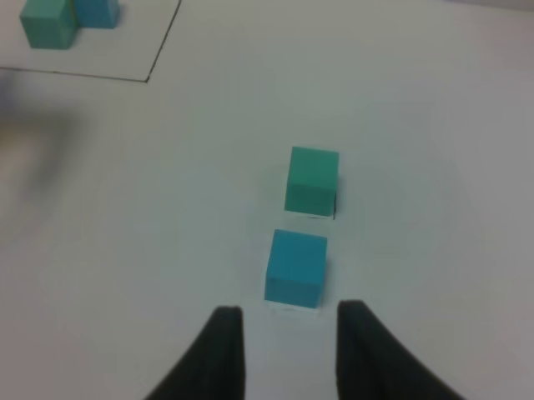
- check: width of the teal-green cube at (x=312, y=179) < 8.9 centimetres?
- Yep
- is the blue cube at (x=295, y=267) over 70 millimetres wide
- Nope
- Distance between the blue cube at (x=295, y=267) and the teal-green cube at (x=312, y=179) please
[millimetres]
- 84 millimetres
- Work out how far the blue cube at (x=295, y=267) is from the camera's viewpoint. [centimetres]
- 36 centimetres
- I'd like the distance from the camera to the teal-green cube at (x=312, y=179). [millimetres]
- 414 millimetres
